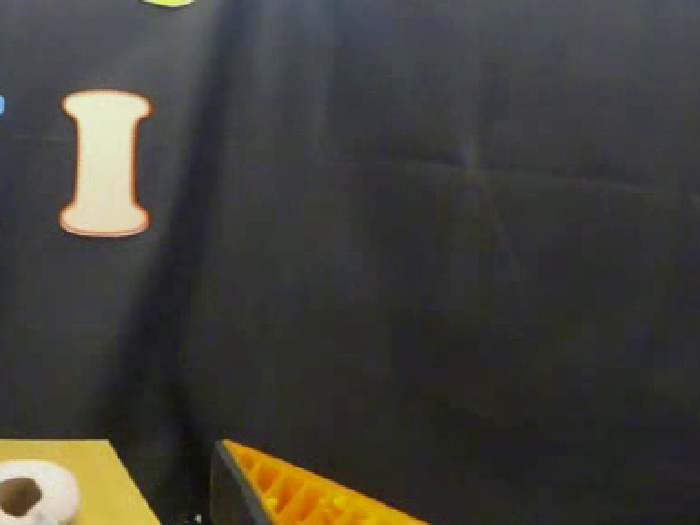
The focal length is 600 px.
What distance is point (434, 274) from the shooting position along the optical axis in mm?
904

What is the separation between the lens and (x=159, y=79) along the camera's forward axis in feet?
3.498

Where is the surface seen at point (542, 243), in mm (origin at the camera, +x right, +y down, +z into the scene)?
(282, -21, 808)

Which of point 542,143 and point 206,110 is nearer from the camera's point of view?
point 542,143

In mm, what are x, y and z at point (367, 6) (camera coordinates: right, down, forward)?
(71, -525, 1016)

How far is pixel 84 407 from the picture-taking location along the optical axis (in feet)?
3.348

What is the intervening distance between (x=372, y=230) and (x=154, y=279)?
44.5 centimetres

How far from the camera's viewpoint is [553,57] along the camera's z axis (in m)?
0.811

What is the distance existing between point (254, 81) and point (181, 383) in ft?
2.353

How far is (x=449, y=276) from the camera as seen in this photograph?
2.923 feet

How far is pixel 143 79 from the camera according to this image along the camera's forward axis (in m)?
1.042

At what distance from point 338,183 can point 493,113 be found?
309 millimetres

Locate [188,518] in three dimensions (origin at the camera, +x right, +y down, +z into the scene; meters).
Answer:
(-0.302, 0.677, 1.211)

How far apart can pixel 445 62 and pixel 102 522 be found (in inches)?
36.47

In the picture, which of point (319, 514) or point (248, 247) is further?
point (248, 247)

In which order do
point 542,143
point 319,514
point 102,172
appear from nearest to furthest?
1. point 319,514
2. point 542,143
3. point 102,172

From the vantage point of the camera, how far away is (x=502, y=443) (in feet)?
2.658

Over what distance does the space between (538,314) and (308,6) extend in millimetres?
792

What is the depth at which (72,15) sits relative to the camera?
936 mm

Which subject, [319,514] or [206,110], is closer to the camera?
[319,514]

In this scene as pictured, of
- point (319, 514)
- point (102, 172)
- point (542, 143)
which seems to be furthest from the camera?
point (102, 172)

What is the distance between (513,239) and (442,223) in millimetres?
125

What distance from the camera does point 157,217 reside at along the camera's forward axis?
3.549ft
